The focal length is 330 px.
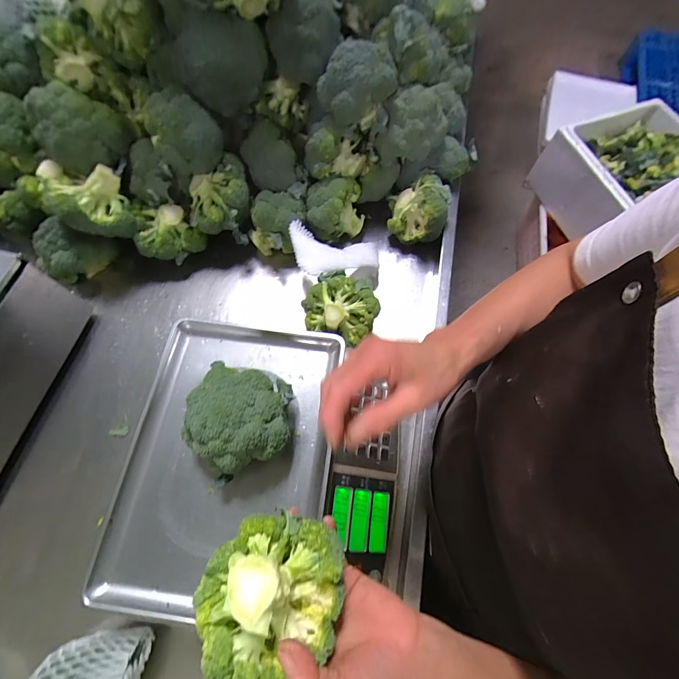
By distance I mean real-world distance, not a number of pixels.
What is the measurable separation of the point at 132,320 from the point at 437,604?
0.64 metres

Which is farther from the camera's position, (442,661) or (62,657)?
(62,657)

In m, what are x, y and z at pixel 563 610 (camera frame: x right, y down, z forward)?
(0.133, 0.161, 0.198)

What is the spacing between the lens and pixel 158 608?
350 mm

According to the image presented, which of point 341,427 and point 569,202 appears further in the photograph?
point 569,202

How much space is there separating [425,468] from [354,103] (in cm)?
55.0

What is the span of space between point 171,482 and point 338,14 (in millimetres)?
744

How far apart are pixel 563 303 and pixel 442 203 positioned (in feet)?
1.18

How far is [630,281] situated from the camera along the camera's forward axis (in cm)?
22.3

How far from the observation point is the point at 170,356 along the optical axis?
46.7 cm

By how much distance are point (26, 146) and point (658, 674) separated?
2.917 feet

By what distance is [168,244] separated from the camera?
578 mm

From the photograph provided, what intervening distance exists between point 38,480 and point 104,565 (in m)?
0.25

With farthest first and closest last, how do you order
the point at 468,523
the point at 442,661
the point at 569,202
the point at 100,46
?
the point at 569,202 > the point at 100,46 > the point at 468,523 > the point at 442,661

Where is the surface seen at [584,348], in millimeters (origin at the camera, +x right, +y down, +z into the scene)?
(177, 7, 240)

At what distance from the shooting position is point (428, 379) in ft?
0.86

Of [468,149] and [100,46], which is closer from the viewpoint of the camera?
[100,46]

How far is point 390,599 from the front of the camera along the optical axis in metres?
0.27

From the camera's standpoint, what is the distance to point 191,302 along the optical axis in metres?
0.62

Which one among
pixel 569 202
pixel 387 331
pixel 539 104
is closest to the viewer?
pixel 387 331

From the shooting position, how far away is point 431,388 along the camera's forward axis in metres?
0.26

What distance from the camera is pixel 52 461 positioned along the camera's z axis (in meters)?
0.52

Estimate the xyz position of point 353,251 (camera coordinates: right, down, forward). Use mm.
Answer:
(24, -156, 589)
